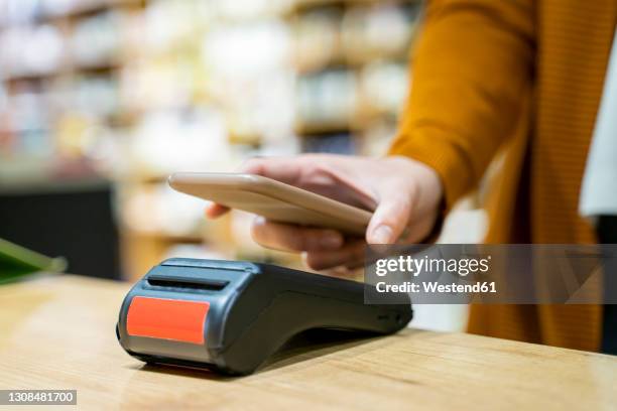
Does the point at (396, 267) or the black plastic casing sit farther from the camera?
The point at (396, 267).

For this image, is the point at (429, 259) less than 0.31 m away from the camera? (yes/no)
No.

The point at (243, 339) or the point at (494, 34): which one is farther away from the camera?
The point at (494, 34).

What's the depth of the smartphone in this frame?
0.673 m.

